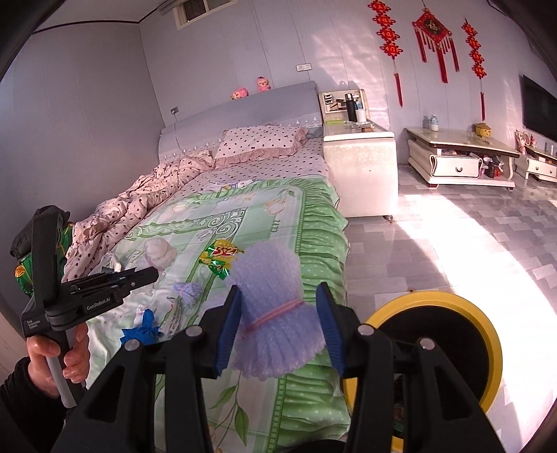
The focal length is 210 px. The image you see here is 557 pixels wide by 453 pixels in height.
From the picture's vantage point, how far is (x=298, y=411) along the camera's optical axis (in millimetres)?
235

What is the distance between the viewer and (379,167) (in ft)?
3.80

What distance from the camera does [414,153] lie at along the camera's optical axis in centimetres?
182.8

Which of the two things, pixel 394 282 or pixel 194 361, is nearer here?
pixel 194 361

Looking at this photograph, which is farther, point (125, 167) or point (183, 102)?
point (183, 102)

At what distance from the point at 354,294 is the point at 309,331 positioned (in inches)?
37.49

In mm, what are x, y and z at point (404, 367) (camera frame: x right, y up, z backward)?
(49, -51, -61)

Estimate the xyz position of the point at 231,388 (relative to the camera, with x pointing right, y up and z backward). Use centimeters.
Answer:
(-7.5, -24.0, -27.5)

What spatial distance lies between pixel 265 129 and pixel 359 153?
97.5 centimetres

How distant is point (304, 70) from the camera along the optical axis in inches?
68.92

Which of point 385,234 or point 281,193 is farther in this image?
point 385,234

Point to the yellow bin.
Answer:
(458,343)

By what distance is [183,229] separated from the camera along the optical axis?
83.7 cm

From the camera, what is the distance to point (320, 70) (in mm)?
1716

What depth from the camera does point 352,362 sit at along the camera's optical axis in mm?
64

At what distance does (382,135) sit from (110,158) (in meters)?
2.47

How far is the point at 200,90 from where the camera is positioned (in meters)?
2.05

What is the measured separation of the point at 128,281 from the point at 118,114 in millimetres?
2614
